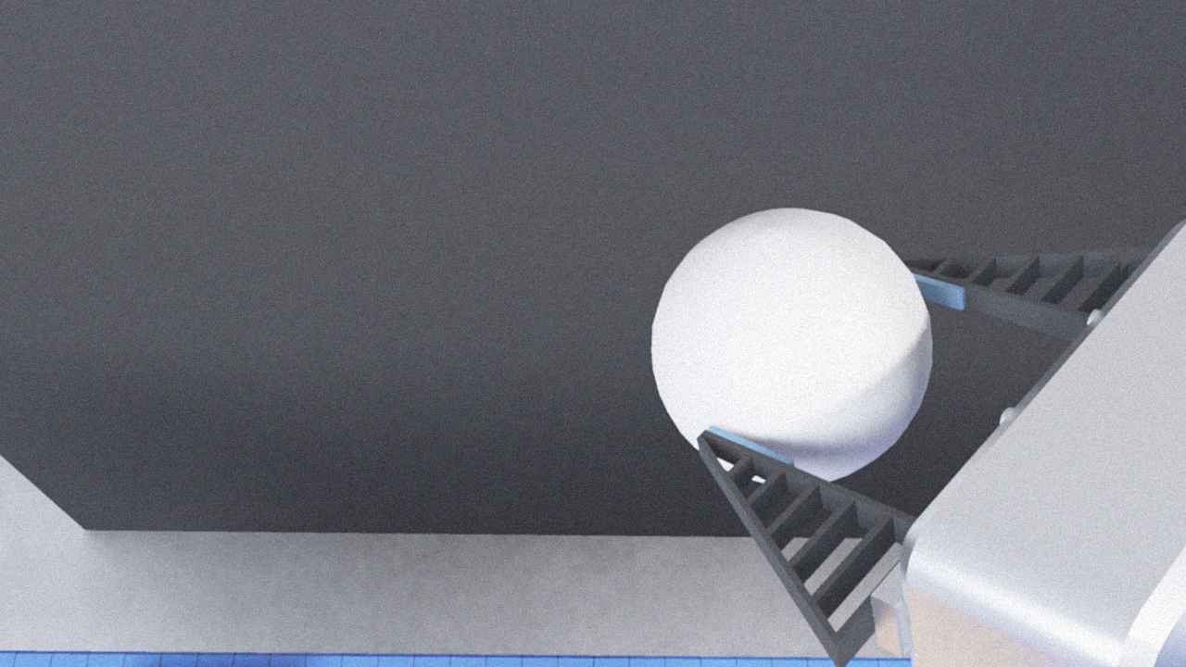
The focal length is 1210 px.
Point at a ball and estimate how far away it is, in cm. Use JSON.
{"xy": [794, 340], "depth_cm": 26.0}
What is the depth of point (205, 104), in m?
0.595
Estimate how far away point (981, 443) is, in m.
0.990
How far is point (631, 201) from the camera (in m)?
0.672
